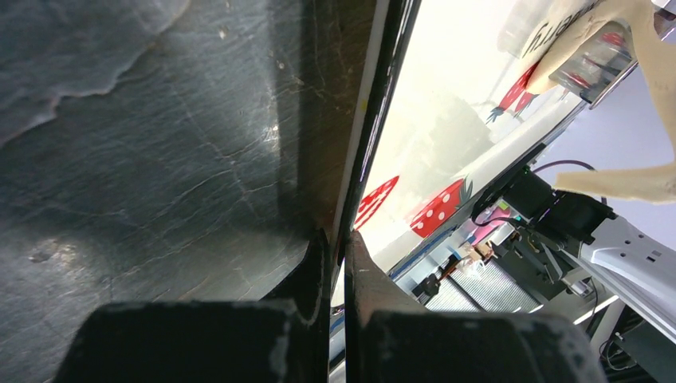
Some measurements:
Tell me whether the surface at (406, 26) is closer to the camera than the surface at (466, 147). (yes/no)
yes
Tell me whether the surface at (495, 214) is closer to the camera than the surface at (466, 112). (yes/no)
no
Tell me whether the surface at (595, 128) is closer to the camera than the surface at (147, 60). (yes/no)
no
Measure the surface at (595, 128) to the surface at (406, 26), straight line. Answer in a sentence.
I get 0.831 meters.
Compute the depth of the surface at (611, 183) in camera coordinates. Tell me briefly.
About 0.161 meters.
